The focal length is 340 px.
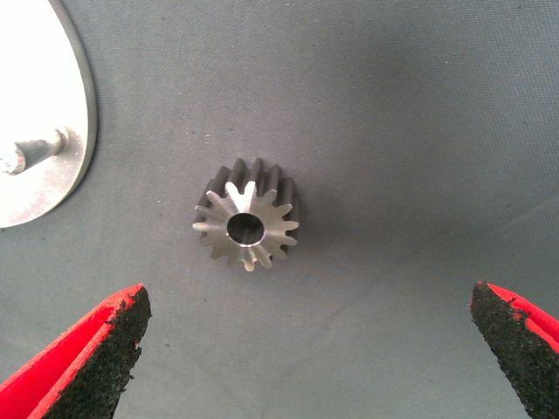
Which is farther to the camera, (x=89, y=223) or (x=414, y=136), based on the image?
(x=89, y=223)

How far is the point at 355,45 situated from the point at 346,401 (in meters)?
0.21

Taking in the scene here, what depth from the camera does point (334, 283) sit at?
0.580ft

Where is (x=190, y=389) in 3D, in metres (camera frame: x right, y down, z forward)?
(-0.063, 0.119, 0.228)

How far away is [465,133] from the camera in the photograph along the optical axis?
0.14 metres

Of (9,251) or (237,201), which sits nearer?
(237,201)

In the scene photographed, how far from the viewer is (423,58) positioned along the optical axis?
0.12m

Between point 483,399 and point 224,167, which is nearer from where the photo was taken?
point 224,167

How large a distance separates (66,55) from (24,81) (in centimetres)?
2.2

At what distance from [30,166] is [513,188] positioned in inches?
7.66

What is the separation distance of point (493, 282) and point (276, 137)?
134mm

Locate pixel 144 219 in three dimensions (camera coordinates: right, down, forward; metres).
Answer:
(-0.067, 0.002, 0.162)

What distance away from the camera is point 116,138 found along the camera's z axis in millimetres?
142

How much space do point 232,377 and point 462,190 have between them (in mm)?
177

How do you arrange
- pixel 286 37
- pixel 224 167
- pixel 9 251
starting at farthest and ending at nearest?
pixel 9 251 > pixel 224 167 > pixel 286 37

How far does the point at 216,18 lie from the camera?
0.12m

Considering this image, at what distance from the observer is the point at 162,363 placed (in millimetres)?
215

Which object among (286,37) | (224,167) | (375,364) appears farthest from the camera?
(375,364)

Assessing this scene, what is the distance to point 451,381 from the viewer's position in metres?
0.21

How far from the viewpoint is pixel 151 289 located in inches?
7.24

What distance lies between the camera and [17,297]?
0.626ft

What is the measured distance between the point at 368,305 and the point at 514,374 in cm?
10.3

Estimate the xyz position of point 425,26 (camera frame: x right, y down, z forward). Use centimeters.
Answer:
(5.1, -6.7, 11.8)
